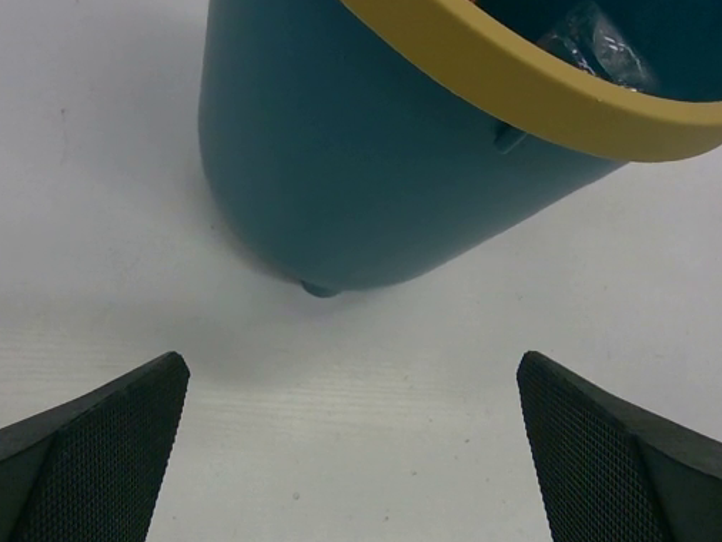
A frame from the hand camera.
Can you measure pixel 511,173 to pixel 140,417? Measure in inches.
My estimate is 5.8 in.

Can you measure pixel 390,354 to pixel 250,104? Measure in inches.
My estimate is 8.8 in.

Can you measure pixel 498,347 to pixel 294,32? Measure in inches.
My estimate is 12.7 in.

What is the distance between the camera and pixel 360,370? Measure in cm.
I'd say 39.8 cm.

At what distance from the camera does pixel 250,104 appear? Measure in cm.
Around 24.6 cm.

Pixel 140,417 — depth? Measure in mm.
123 mm or so.

